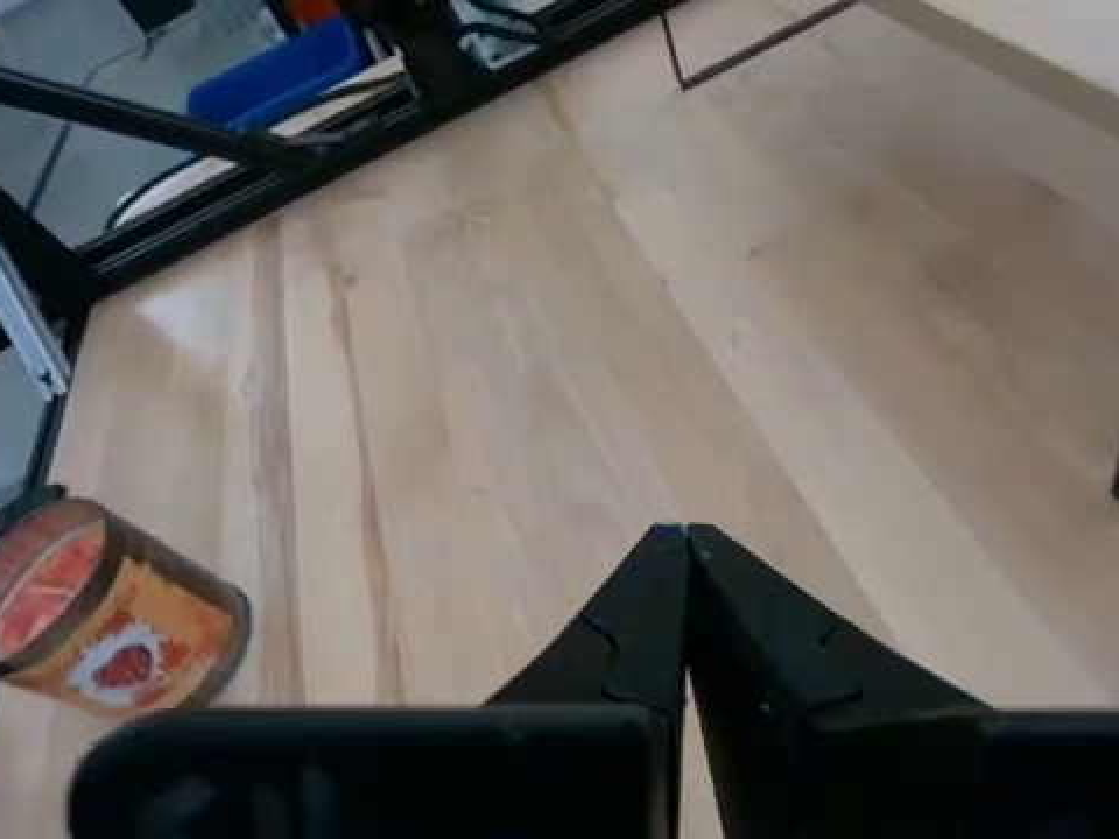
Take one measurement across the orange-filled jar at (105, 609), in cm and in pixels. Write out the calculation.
True span ≈ 7.5 cm
Opposite edges: (72, 703), (135, 527)
Span in pixels = √((135 - 72)² + (703 - 527)²) = 187 px
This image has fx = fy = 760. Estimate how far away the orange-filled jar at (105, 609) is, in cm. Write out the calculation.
Distance = focal length · true span / span in pixels = 760 · 7.5 / 187 = 30.5 cm
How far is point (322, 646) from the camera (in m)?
0.349
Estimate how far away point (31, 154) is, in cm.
325.0
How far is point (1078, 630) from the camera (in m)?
0.253
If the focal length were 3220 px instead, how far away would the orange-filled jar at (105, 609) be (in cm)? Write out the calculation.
Distance = focal length · true span / span in pixels = 3220 · 7.5 / 187 = 129.1 cm
